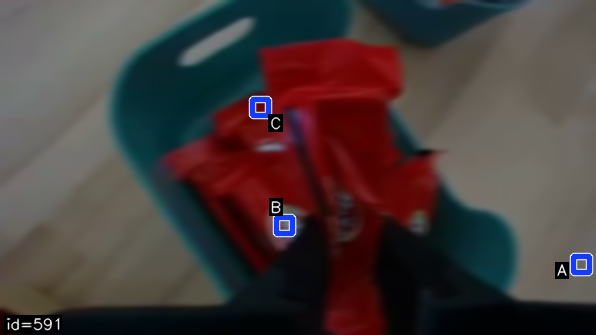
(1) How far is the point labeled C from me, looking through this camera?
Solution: 166 mm
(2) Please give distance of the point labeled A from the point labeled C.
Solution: 221 mm
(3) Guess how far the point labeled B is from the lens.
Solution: 136 mm
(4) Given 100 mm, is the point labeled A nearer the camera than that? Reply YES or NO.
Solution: NO
